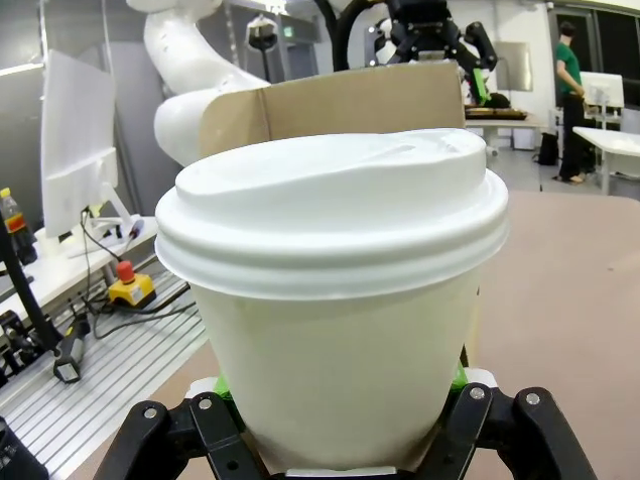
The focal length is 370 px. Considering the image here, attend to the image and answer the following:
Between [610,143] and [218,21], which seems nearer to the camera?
[610,143]

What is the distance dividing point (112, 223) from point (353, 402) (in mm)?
1083

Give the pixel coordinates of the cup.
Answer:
(335, 307)

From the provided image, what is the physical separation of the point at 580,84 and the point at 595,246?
12.512 ft

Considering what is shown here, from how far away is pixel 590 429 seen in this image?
0.592 feet

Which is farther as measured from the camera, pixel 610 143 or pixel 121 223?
pixel 610 143

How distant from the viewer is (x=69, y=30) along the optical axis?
246.3cm

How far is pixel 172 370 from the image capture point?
21.51 inches

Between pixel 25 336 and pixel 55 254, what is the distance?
14.69 inches

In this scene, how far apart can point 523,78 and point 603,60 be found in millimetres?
1511

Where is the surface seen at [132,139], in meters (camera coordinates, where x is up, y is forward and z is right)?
(1.056, 3.402, -1.954)

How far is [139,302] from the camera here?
2.370ft

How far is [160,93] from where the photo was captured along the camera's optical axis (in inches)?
141.83

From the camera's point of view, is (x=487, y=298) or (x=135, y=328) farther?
(x=135, y=328)

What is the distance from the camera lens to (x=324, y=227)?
0.063 metres

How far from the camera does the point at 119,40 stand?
2994mm

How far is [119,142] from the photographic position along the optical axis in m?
3.284

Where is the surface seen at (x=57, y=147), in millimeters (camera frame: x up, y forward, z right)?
(192, 598, -534)
